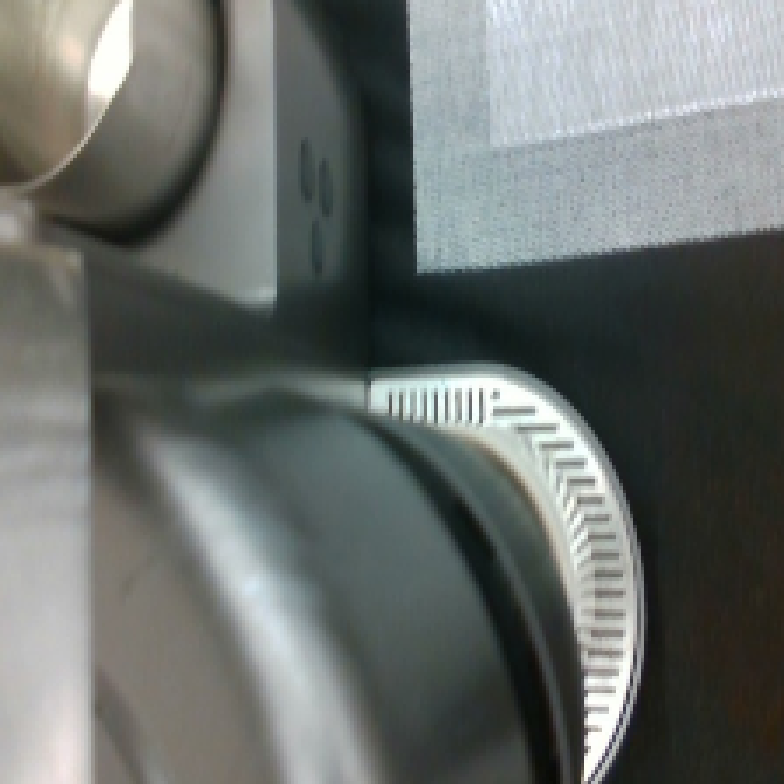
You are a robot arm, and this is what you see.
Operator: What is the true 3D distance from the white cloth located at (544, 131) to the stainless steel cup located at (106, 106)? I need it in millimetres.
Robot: Somewhere around 226 millimeters.
